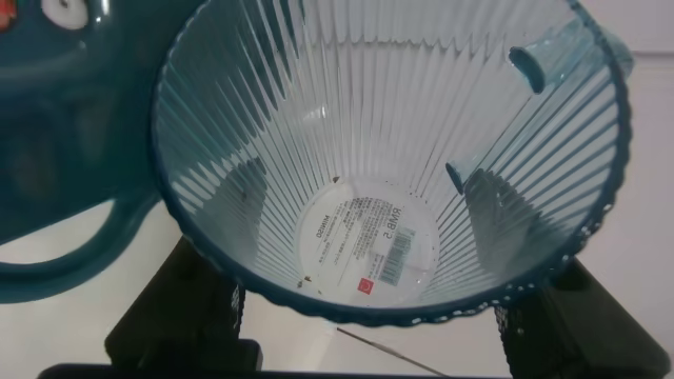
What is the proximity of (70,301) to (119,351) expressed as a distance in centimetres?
16.1

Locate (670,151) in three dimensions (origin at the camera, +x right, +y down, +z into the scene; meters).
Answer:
(0.310, -0.039, 0.312)

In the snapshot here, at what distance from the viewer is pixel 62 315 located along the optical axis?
182mm

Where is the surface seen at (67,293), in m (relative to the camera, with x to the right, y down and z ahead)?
(-0.143, 0.053, 0.181)

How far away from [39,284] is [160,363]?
5.7 centimetres

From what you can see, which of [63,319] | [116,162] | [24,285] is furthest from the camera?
[63,319]

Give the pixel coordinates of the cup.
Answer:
(390, 158)

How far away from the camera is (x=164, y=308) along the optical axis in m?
0.07

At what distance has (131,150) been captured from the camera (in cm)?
12.4

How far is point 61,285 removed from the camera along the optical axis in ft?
0.32

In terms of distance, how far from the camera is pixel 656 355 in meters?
0.06

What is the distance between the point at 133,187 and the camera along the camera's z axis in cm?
11.4

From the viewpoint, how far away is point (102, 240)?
0.11 metres

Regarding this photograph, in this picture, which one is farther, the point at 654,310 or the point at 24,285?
the point at 654,310

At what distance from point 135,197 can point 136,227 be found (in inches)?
0.41

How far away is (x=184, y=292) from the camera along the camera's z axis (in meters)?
0.07

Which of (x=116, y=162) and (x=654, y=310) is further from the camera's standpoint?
(x=654, y=310)

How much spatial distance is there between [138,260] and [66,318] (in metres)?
0.04
